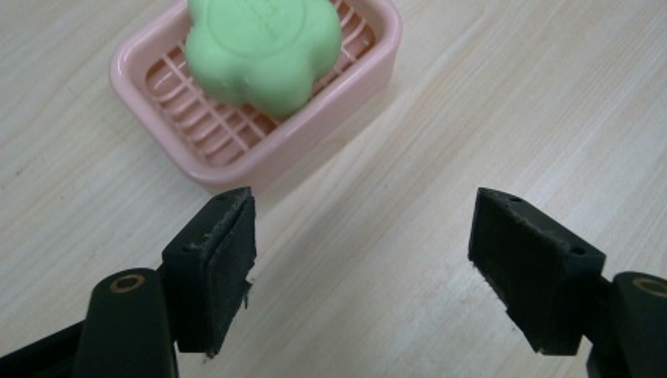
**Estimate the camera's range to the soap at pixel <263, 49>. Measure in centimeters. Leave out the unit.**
13.0

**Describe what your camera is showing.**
A green, flower-shaped object sits in a pink slotted dish on a light wood-grain surface, with two dark gripper fingers open in the foreground.

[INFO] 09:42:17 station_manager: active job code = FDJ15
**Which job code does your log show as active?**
The active job code is FDJ15.

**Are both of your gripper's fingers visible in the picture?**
Yes, both of the gripper's fingers are visible.

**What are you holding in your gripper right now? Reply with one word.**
Nothing

